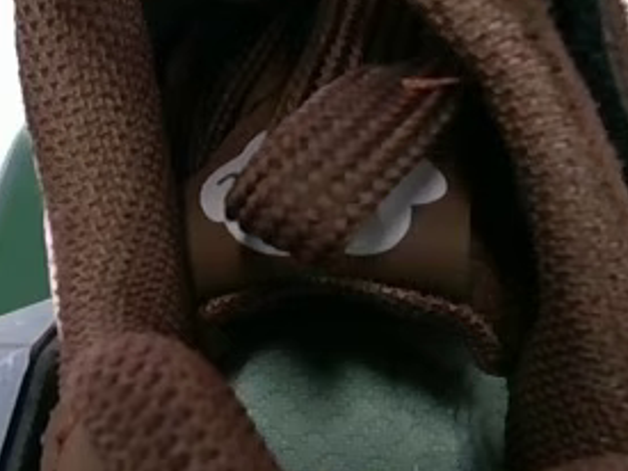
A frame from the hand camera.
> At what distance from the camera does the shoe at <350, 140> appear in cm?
6.6 cm
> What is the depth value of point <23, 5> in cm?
6.8 cm
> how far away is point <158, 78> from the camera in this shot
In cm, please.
7.5 cm
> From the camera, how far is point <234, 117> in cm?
7.4 cm
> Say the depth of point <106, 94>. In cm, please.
6.7 cm
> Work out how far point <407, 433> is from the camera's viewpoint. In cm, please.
7.6 cm
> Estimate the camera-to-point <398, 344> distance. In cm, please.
7.8 cm
